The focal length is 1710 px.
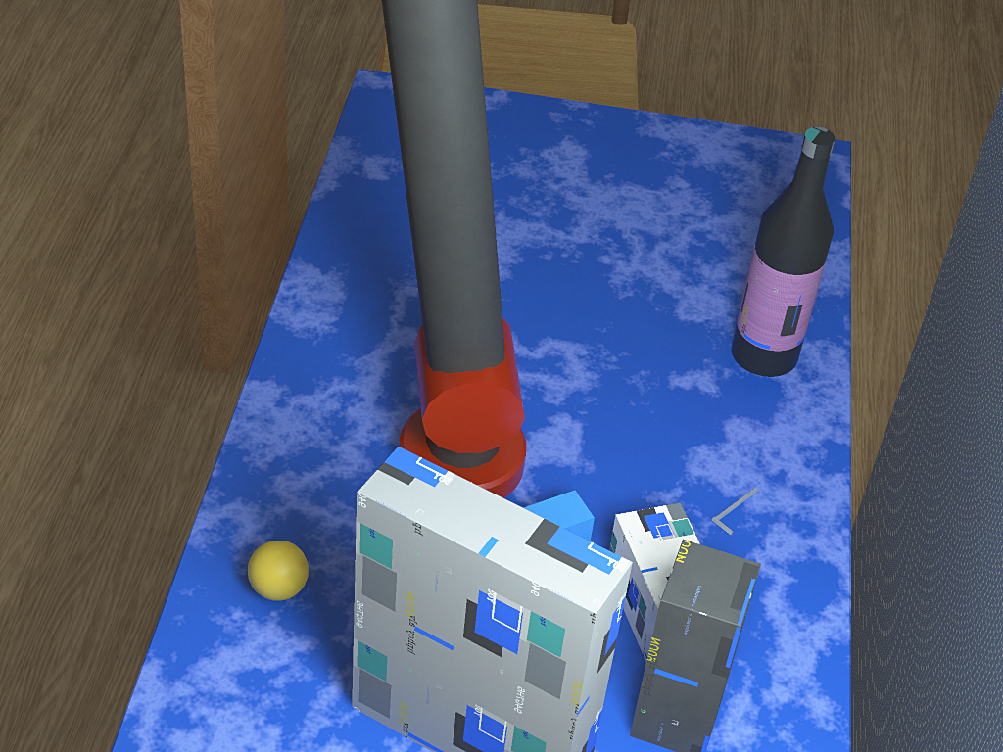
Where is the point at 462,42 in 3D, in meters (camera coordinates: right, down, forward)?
(-0.031, -0.265, 1.361)

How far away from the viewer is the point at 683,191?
2.108 metres

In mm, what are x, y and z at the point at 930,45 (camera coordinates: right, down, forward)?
(977, -753, 3904)

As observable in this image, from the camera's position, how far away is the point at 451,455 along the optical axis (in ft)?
5.585

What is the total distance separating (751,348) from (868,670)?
0.745m

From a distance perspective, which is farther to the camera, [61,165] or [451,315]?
[61,165]

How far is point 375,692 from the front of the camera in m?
1.506

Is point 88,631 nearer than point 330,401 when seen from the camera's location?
No

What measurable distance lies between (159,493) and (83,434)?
0.187m

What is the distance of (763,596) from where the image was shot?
166.9 cm

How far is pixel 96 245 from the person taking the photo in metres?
3.212

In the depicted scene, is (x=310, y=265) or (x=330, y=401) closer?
(x=330, y=401)

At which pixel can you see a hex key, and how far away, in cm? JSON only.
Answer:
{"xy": [730, 509], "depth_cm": 174.0}

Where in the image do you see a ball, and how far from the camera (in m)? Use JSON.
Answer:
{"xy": [277, 570], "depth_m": 1.583}

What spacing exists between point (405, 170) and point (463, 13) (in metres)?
0.175

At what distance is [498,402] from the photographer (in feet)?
5.335

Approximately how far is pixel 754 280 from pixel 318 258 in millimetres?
504

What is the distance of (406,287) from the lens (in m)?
1.947

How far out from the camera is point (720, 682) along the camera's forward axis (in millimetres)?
1448
